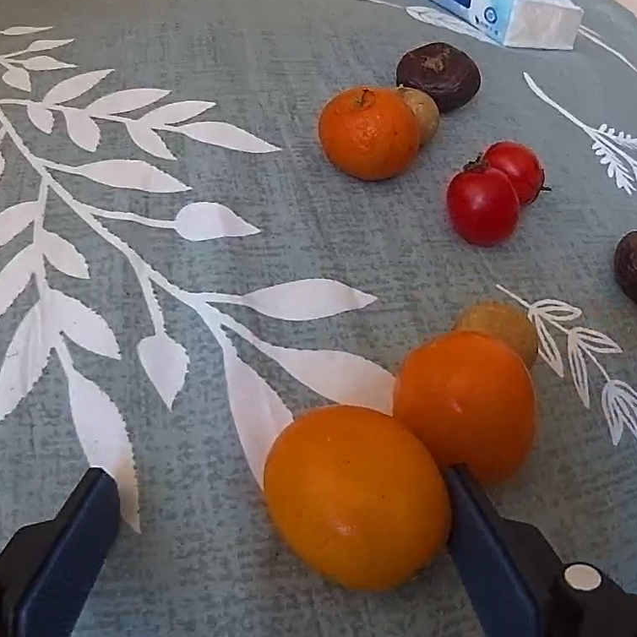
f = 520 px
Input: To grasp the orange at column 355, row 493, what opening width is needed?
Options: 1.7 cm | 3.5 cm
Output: 3.5 cm
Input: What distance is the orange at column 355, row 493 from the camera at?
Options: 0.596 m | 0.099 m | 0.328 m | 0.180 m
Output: 0.099 m
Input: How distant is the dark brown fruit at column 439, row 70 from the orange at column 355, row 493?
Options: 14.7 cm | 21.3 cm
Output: 21.3 cm
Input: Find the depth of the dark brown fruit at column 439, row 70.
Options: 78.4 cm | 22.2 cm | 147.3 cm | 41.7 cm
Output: 22.2 cm
